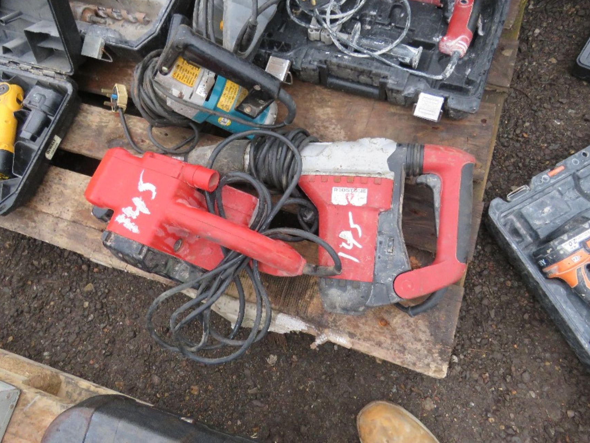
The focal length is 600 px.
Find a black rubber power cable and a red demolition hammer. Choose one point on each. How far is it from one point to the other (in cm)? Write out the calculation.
Black rubber power cable: pixel (235, 267), depth ~ 100.3 cm
Red demolition hammer: pixel (374, 212), depth ~ 99.7 cm
Offset across the image ~ 25.0 cm
Depth offset = 100.3 - 99.7 = 0.6 cm
Straight-line distance = sqrt(offset across the image**2 + depth offset**2) = sqrt(25.0**2 + 0.6**2) = 25.0 cm
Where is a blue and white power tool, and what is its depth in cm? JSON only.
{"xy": [218, 83], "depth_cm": 108.7}
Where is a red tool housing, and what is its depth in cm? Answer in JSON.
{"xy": [182, 211], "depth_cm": 95.4}
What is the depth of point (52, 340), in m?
1.410
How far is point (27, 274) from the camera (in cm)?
145.0
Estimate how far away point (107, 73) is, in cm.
130.0
